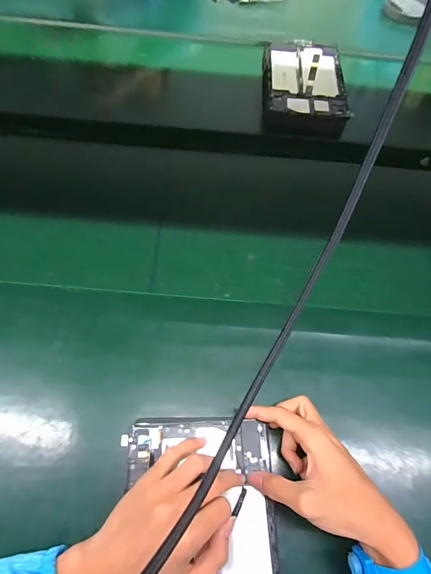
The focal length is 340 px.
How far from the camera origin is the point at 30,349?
433 mm

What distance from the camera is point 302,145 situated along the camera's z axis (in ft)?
2.186

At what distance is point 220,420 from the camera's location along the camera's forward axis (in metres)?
0.381

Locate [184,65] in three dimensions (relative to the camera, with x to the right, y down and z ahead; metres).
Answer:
(-0.098, -0.706, 1.108)

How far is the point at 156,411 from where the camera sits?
1.377 feet

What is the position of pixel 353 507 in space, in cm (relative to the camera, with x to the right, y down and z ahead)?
(12.3, 19.7, 29.9)

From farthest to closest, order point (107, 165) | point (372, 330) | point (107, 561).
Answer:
point (107, 165)
point (372, 330)
point (107, 561)

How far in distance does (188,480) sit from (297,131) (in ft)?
2.023

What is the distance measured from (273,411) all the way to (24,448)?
0.941ft

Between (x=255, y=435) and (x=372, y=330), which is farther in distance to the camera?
(x=372, y=330)

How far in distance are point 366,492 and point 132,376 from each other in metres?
0.286

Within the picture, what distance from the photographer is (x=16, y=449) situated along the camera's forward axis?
0.380 meters

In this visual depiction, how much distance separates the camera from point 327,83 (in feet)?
2.230

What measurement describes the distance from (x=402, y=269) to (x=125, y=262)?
0.438 metres

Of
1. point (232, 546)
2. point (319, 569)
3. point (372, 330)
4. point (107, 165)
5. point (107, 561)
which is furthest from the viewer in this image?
point (107, 165)

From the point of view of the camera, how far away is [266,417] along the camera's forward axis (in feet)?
1.218

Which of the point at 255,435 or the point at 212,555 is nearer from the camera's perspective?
the point at 212,555

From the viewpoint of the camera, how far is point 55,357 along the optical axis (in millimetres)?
430

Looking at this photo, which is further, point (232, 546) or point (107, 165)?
point (107, 165)

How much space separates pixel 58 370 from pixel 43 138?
24.28 inches

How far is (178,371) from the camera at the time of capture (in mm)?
434

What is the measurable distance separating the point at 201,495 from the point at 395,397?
14.09 inches

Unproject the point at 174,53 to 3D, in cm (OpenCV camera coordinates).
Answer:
(-12.6, -72.1, 107.1)
